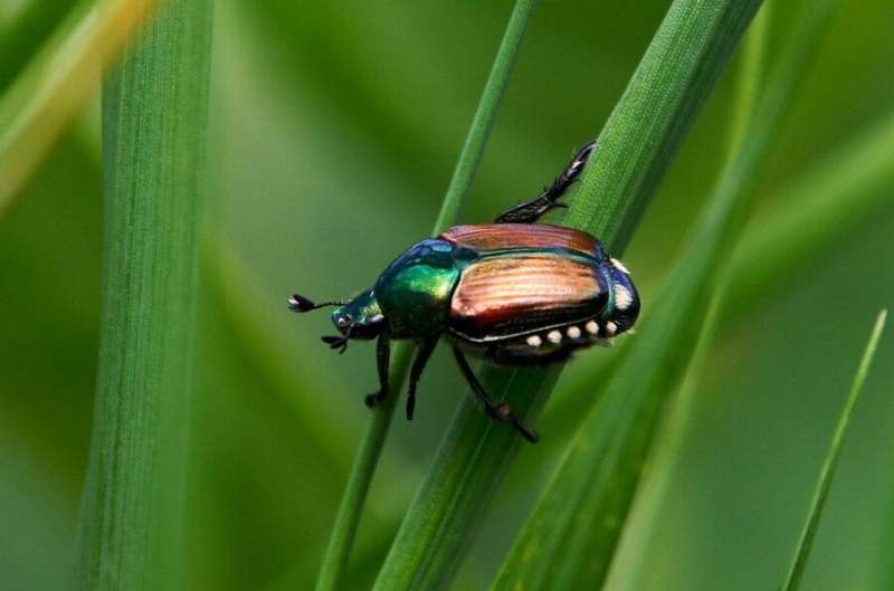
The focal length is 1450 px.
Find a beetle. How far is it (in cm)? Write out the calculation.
Position in the image: (493, 296)
Opposite edges: (325, 336), (624, 266)
Apparent size = √((624 − 325)² + (336 − 266)²) = 307 px
Physical size ≈ 1.1 cm
Distance from the camera = focal length × physical size ÷ apparent size = 1450 × 1.1 ÷ 307 = 5.2 cm
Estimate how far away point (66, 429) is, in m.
0.067
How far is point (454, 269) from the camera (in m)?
0.052
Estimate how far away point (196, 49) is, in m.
0.041
